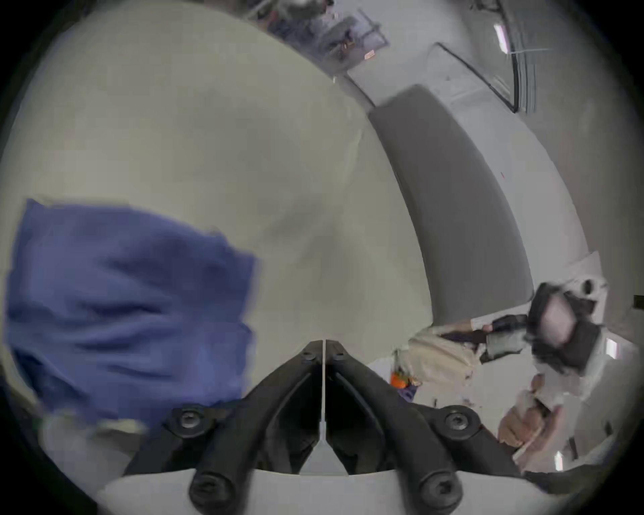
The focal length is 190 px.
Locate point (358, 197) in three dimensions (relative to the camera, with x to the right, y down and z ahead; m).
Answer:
(0.097, -0.165, 0.496)

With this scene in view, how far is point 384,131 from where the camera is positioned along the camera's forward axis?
103.6cm

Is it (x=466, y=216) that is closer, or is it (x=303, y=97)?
(x=303, y=97)

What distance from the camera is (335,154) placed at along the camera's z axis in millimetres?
477

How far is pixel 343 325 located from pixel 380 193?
522 millimetres

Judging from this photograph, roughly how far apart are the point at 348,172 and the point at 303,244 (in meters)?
0.318

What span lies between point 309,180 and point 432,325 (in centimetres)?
82.5

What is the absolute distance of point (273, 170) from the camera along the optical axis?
0.955 feet

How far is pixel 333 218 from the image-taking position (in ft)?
1.240

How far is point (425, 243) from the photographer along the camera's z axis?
83.7 cm

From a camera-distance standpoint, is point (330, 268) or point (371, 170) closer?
point (330, 268)

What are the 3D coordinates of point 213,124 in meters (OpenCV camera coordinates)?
(-0.169, -0.208, 0.218)

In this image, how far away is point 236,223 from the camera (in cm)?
22.2

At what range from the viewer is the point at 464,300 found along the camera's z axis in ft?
2.215

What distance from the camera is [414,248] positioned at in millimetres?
777

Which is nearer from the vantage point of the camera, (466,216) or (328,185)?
(328,185)

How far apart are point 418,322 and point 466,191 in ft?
2.119

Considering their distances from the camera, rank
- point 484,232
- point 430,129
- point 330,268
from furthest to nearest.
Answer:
point 430,129, point 484,232, point 330,268

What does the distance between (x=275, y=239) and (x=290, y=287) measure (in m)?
0.069

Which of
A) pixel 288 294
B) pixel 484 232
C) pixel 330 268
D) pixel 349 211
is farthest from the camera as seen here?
pixel 484 232

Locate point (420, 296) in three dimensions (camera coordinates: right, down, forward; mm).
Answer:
(382, 152, 675)

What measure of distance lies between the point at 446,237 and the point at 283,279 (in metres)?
0.821

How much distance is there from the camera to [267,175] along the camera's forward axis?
0.280 m
